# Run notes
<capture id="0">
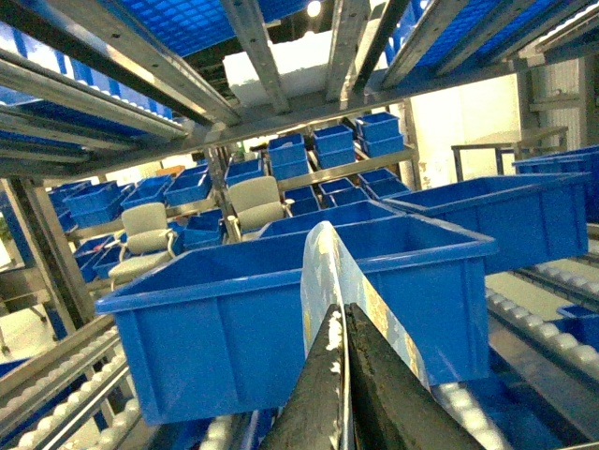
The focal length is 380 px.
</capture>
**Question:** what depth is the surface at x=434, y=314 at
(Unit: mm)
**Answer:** 441mm

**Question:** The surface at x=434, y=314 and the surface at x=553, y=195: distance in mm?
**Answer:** 517mm

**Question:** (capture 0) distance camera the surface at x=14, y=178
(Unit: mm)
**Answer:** 951mm

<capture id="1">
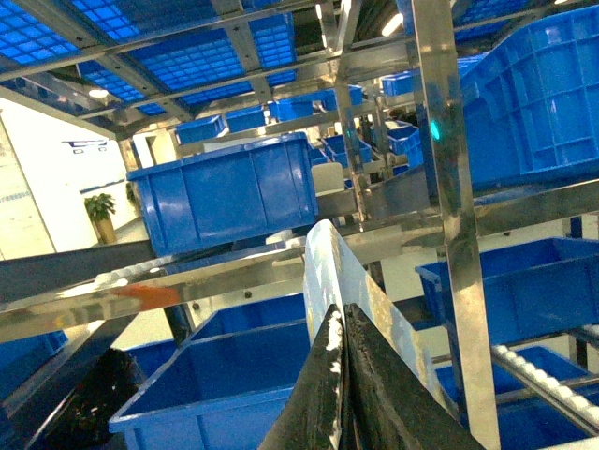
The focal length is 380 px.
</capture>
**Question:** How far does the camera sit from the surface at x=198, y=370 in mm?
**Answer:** 902mm

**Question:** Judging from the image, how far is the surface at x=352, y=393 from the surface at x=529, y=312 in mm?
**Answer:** 1013mm

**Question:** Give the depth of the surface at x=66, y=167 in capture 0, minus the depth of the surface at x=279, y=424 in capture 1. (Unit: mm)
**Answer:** 994mm

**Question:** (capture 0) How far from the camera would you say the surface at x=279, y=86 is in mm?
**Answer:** 805mm

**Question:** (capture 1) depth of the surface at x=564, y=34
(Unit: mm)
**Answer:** 394mm

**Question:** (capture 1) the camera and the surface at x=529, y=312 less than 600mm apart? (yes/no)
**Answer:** no

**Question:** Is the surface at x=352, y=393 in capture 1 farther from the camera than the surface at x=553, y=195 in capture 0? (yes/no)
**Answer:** no

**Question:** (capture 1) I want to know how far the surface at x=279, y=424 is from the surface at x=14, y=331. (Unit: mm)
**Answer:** 524mm

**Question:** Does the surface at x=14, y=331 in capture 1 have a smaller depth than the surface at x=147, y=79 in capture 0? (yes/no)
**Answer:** yes

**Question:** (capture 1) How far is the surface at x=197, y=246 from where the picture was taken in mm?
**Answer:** 737mm

